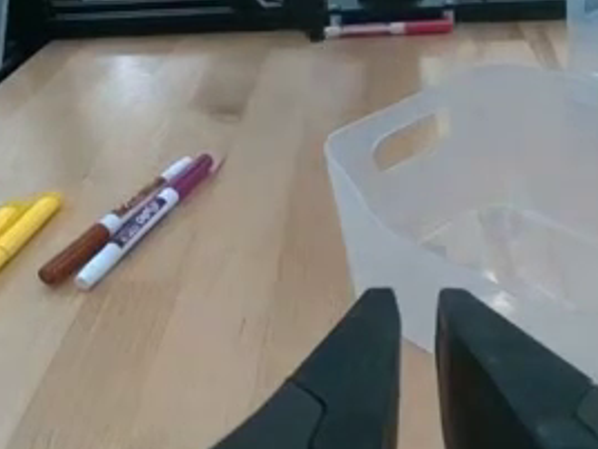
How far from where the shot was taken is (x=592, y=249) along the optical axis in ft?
1.195

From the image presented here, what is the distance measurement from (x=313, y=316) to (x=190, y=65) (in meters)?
0.401

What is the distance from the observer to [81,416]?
0.986 ft

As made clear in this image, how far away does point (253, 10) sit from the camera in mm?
757

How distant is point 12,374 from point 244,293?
11.1 centimetres

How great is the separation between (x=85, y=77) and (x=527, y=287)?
0.487m

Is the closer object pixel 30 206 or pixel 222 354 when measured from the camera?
pixel 222 354

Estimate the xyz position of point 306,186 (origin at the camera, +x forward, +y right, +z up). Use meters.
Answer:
(0.460, 0.006, 0.024)

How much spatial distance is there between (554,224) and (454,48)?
0.331m

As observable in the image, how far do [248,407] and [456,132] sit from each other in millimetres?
174

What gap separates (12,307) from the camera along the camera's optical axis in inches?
14.67

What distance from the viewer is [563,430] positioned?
64 mm

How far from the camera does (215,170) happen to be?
1.603 feet

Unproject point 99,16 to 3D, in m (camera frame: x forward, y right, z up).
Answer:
(0.789, -0.213, 0.223)

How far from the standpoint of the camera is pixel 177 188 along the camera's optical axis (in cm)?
44.8

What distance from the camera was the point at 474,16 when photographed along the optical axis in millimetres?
728

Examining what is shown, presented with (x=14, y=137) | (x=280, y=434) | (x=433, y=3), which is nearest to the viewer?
(x=280, y=434)

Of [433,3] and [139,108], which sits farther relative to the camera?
[433,3]

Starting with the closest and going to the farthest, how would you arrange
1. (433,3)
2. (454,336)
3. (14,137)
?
(454,336) → (14,137) → (433,3)

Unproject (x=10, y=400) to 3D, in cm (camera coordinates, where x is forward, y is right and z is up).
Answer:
(31.2, -12.1, -7.4)

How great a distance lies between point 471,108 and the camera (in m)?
0.363

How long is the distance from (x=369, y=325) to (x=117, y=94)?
1.895 ft

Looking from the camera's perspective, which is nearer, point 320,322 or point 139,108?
point 320,322
